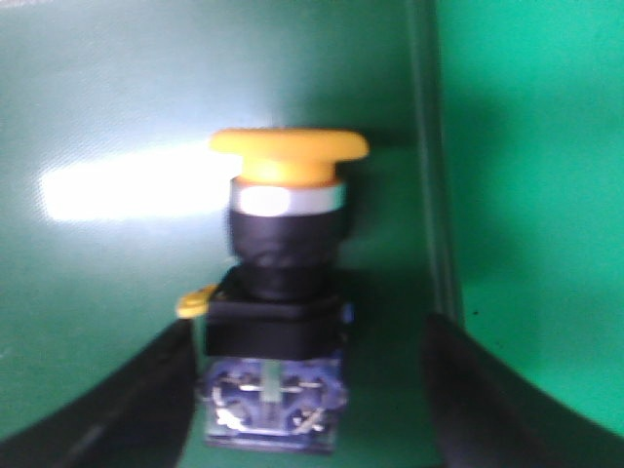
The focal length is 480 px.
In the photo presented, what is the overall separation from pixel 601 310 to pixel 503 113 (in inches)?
3.06

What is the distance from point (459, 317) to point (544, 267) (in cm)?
4.5

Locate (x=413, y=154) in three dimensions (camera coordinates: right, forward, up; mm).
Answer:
(30, 137, 19)

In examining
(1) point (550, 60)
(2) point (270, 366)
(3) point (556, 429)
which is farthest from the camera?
(1) point (550, 60)

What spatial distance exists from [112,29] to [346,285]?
0.099 meters

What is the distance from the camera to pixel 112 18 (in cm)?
13.5

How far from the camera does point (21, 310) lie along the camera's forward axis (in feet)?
0.490

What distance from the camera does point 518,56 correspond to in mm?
160

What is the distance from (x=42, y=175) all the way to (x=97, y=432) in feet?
0.297

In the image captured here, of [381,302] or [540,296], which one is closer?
[381,302]

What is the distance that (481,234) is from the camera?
0.170m

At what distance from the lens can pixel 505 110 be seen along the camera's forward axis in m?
0.163

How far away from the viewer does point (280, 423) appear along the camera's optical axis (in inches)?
4.26

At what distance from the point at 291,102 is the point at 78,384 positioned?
3.46 inches

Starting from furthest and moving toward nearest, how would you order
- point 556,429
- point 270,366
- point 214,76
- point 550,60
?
1. point 550,60
2. point 214,76
3. point 270,366
4. point 556,429

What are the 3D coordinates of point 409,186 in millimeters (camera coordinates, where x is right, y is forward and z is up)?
(29, 138, 10)

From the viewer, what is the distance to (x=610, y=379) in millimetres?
173

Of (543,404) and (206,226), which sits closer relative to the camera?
(543,404)

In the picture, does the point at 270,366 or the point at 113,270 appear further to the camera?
the point at 113,270

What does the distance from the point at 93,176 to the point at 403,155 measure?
90 millimetres

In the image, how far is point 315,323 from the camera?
0.356 feet

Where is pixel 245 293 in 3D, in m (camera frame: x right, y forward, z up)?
(-0.015, 0.111, -0.016)

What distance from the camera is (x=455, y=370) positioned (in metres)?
0.112
